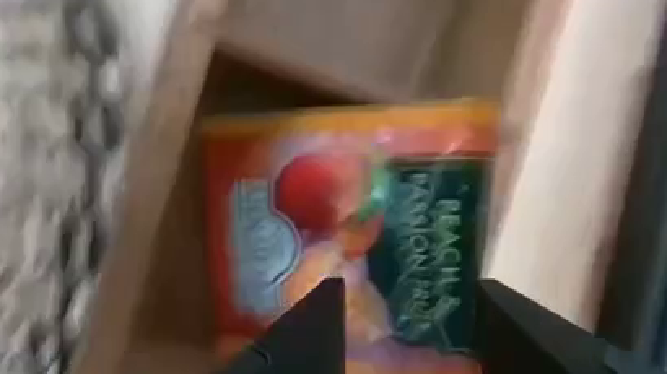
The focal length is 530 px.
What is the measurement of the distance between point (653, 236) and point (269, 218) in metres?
0.147

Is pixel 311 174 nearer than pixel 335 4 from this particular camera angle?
Yes

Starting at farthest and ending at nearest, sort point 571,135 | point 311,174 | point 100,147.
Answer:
point 571,135
point 100,147
point 311,174

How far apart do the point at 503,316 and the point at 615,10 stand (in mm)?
153

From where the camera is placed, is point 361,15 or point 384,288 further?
point 361,15

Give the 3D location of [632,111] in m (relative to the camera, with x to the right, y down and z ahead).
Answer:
(0.113, -0.029, 0.194)

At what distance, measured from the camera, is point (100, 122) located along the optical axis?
0.142 metres

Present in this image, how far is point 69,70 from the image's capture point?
0.454ft

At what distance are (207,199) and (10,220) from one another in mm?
49

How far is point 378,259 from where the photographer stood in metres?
0.114

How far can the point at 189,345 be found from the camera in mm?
150

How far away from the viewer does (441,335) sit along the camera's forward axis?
0.107 metres

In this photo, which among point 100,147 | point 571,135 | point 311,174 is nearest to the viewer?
point 311,174

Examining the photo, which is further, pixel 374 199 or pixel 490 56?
pixel 490 56

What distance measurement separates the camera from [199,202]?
0.478 feet

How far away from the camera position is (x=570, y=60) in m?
0.185

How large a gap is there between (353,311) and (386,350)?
1.1 centimetres

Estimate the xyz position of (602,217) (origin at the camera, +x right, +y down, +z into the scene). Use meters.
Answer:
(0.103, 0.011, 0.195)

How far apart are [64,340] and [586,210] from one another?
17.8cm

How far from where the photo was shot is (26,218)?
0.451ft

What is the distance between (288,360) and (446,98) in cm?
10.4

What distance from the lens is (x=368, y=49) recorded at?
15.7cm

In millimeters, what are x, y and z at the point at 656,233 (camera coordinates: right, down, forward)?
(119, 17, 187)
